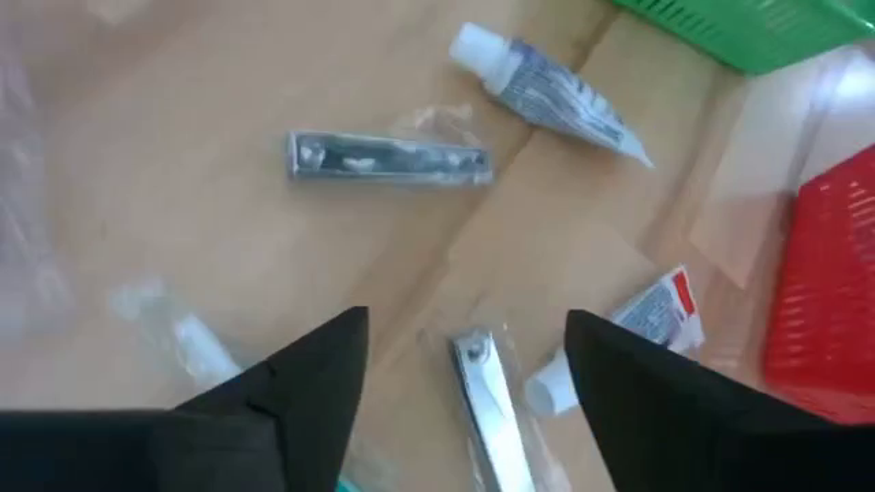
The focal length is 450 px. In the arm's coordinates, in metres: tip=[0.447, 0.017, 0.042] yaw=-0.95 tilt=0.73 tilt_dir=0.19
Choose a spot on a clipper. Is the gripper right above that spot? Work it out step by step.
Clipper: at (479, 390)
Spot straight below the gripper: (413, 341)
Error right in the image ≈ 0.023 m
Error up in the image ≈ -0.016 m
Image right, in the arm's axes = (cos(yaw), sin(yaw)) = (cos(-0.95), sin(-0.95)) = (0.582, -0.813)
Image up, in the arm's axes = (-sin(yaw), cos(yaw)) = (0.813, 0.582)
Move = error right × image right + error up × image up = 0.023 × (0.582, -0.813) + (-0.016) × (0.813, 0.582) = (0.000, -0.028) m
Goal = tip + move = (0.447, 0.017) + (0.000, -0.028) = (0.447, -0.011) m
Length of the move = √(0.000² + (-0.028)²) = 0.028 m
Lined up (within 0.02 m)? 0.028 ≥ 0.02, so no
